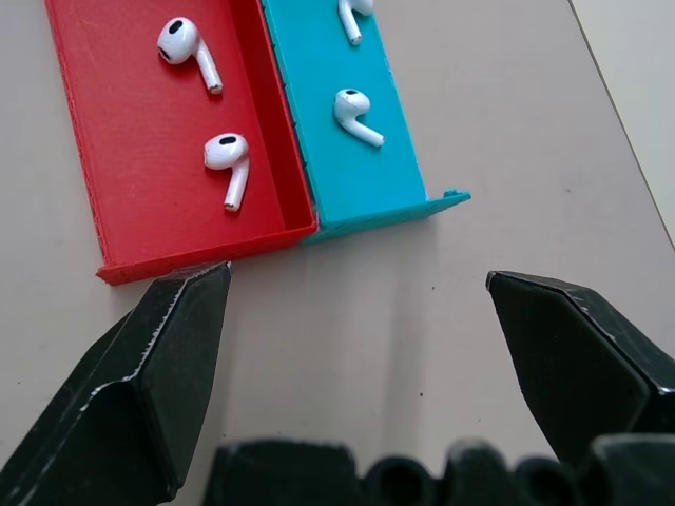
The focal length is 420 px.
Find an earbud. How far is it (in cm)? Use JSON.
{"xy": [352, 104], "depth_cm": 17.8}
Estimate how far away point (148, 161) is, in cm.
15.5
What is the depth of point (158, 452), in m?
0.062
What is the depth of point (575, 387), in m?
0.071
